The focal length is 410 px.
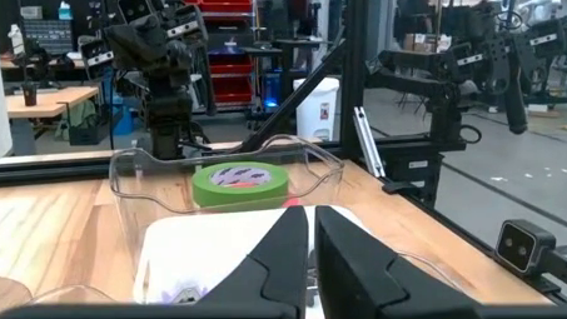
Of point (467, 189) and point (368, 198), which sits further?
point (467, 189)

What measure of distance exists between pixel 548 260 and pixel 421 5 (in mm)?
4660

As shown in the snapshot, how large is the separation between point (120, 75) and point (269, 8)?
4485 mm

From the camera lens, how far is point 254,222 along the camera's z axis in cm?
42.8

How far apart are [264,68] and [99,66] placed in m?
4.23

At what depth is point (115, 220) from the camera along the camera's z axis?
580 millimetres

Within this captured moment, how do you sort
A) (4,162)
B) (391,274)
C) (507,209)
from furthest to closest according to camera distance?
(507,209) > (4,162) > (391,274)

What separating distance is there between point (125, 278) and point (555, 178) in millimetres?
3860

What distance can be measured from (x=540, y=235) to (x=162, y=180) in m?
0.57

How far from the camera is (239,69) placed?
458.3cm

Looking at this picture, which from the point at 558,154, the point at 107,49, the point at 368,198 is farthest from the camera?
the point at 558,154

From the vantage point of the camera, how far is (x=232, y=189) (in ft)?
1.60

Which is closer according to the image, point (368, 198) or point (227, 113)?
point (368, 198)

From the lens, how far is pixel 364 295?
6.6cm

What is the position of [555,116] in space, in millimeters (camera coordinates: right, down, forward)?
(3497, -550, 5246)

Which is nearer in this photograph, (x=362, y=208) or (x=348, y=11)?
(x=362, y=208)

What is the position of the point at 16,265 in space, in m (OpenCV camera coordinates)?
(-0.312, 0.125, 0.465)

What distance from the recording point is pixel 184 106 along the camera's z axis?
0.71 meters

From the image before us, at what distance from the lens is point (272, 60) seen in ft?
15.44

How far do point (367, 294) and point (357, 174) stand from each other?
2.389 feet

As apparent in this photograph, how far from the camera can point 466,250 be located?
514 mm

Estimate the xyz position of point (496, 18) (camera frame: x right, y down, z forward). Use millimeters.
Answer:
(414, -275, 790)

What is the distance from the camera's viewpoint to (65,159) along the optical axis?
0.78 m
